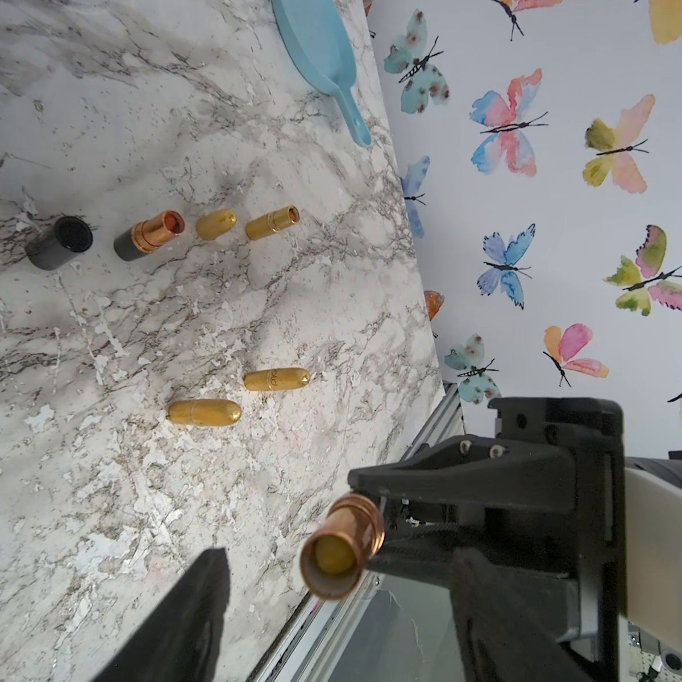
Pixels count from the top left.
What is the current distance between the fingertips and the black cap seen at 65,240 (inches)?
=> 8.7
What is the distance that the fingertips are from the gold cap seen at 281,219 (inches)?
=> 12.3
